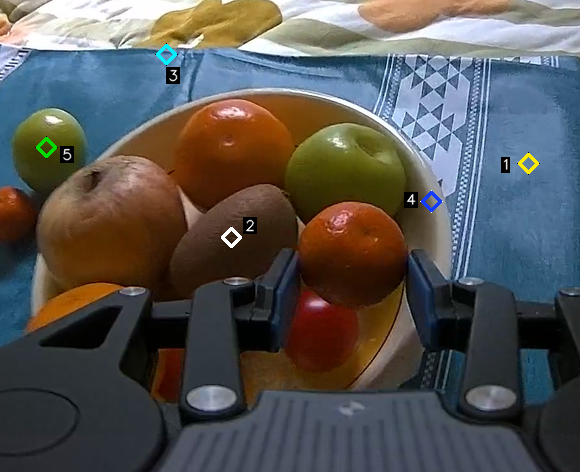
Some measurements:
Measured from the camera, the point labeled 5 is 0.274m away.
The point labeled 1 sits 0.233m from the camera.
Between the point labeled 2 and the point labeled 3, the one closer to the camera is the point labeled 2.
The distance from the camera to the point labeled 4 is 0.200m.
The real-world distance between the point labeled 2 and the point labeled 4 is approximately 0.086m.
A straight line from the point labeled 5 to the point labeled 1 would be 0.290m long.
